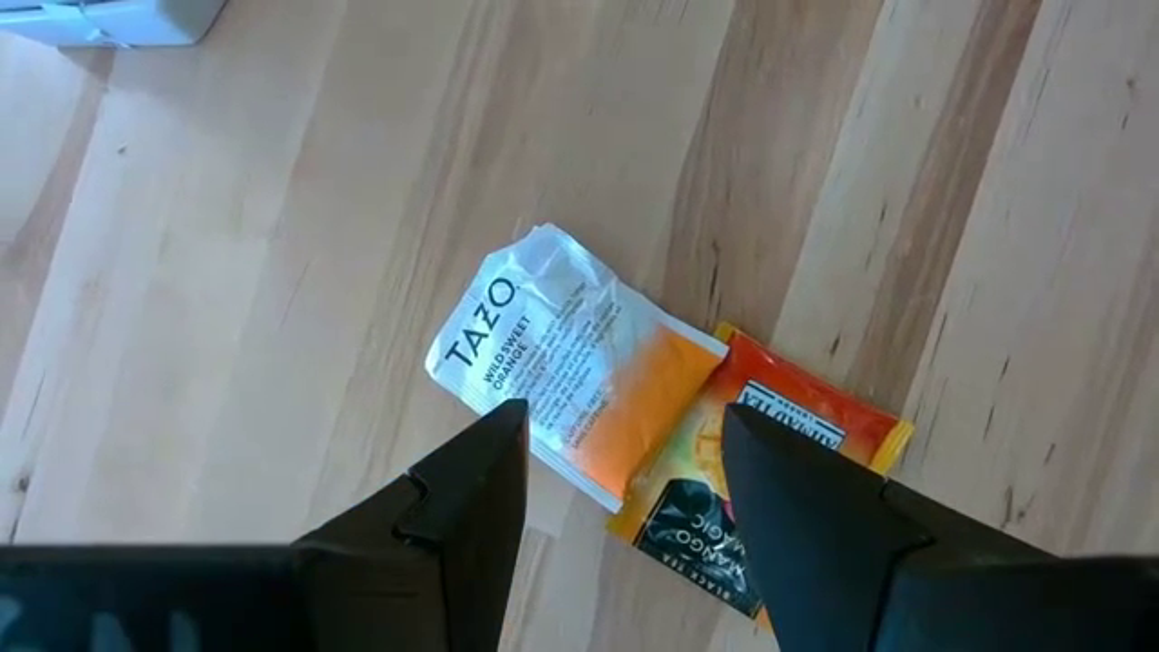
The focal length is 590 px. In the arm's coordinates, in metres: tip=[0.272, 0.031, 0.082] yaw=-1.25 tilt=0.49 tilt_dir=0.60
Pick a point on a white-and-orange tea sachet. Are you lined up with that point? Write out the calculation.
White-and-orange tea sachet: at (576, 384)
Going straight down, the gripper lands at: (651, 420)
Error right in the picture ≈ -0.024 m
Error up in the picture ≈ 0.011 m
Picture right, in the arm's axes = (cos(yaw), sin(yaw)) = (cos(-1.25), sin(-1.25)) = (0.315, -0.949)
Picture up, in the arm's axes = (-sin(yaw), cos(yaw)) = (0.949, 0.315)
Move = error right * picture right + error up * picture up = -0.024 * (0.315, -0.949) + 0.011 * (0.949, 0.315) = (0.003, 0.026) m
New position = tip + move = (0.272, 0.031) + (0.003, 0.026) = (0.275, 0.057) m
Length of the move = sqrt(0.003^2 + 0.026^2) = 0.026 m
Lined up (within 0.02 m)? 0.026 >= 0.02, so no
